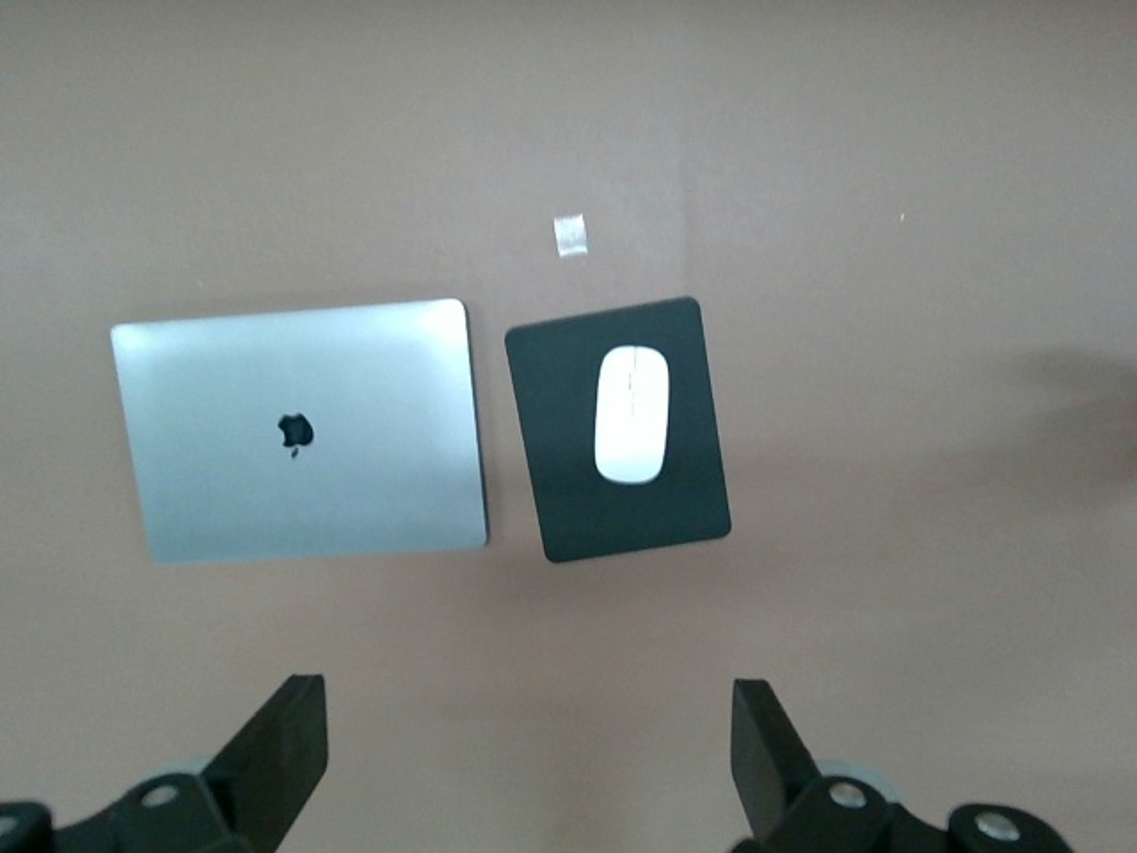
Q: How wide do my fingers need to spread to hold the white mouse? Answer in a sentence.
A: Edge to edge, the white mouse spans 2.3 inches.
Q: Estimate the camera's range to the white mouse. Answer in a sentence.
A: The camera depth at the white mouse is 22.5 inches.
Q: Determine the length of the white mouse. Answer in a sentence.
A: In the real world, the longest dimension of the white mouse is about 4.5 inches.
